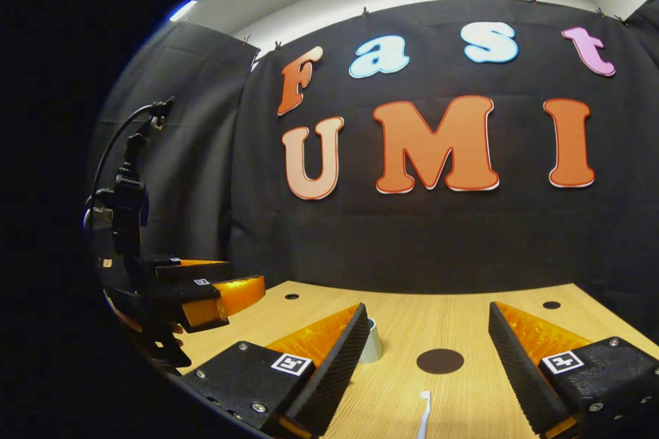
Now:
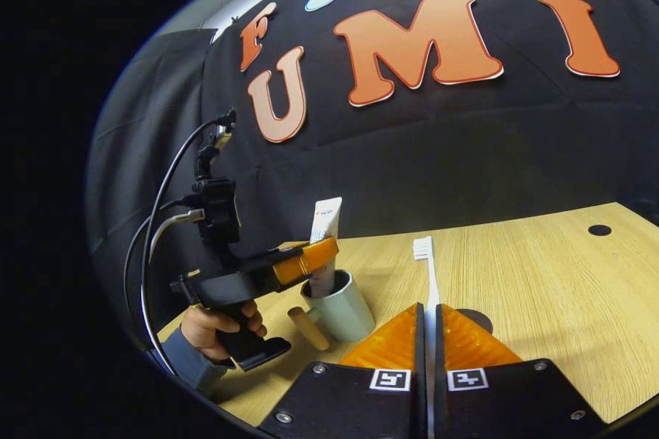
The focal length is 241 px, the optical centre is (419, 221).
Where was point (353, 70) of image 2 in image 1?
[384, 159]
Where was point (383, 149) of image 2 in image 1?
[395, 229]
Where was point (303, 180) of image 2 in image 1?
[321, 237]
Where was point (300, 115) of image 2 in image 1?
[331, 184]
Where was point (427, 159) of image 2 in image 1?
[428, 243]
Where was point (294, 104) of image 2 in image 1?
[326, 172]
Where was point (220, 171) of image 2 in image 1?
[241, 203]
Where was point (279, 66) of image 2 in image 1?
[318, 129]
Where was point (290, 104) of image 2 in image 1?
[323, 171]
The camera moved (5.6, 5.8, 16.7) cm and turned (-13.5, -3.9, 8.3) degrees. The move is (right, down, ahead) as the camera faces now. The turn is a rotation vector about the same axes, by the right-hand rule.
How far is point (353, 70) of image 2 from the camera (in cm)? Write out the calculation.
Match in image 1: (384, 159)
Lens distortion: too large to triangulate
Depth by eye ≈ 45.8 cm
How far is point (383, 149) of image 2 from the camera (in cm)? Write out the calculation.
Match in image 1: (395, 229)
Lens distortion: too large to triangulate
Depth by eye ≈ 53.7 cm
